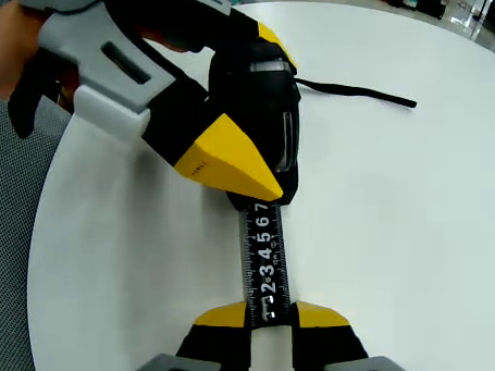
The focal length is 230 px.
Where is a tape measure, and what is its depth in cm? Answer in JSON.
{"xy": [267, 289], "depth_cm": 11.3}
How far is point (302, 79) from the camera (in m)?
0.199
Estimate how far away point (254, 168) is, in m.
0.096
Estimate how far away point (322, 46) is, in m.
0.255
